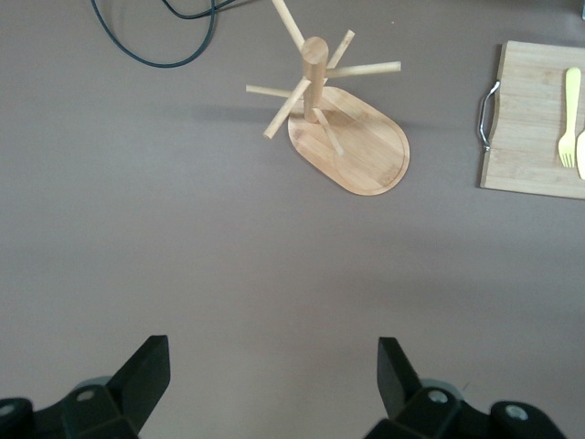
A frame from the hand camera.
How should I move — left/right, up/down — so the gripper aims at the wooden post at pixel x=313, y=50?
Answer:
Right by 2.7cm; up by 20.3cm
What's the forward offset of the wooden post at pixel x=313, y=50 from the fingertips along the tool axis?
Answer:
17.1cm
